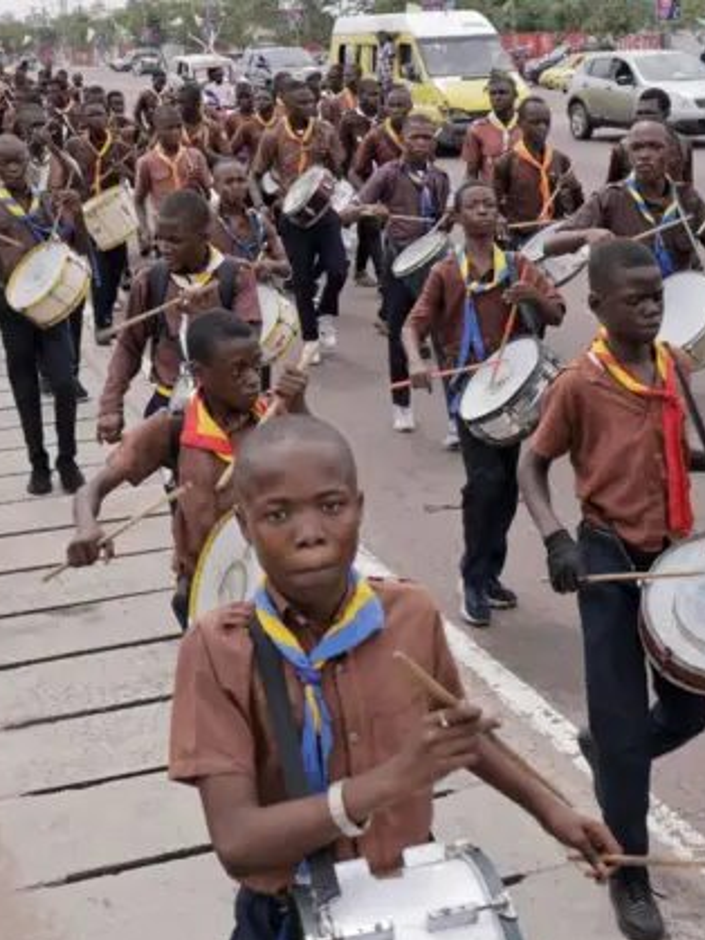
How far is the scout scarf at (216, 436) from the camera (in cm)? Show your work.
Edges: (185, 405), (263, 418)
Real size ≈ 24.5 cm
Size in pixels = sqrt((263 - 185)^2 + (418 - 405)^2) = 79 px
Focal length ≈ 1580 px
Distance = focal length * real size / size in pixels = 1580 * 24.5 / 79 = 490.0 cm
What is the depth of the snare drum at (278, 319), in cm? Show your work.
Edges: (268, 284), (271, 365)
Real size ≈ 39.6 cm
Size in pixels = sqrt((271 - 268)^2 + (365 - 284)^2) = 81 px
Distance = focal length * real size / size in pixels = 1580 * 39.6 / 81 = 772.4 cm
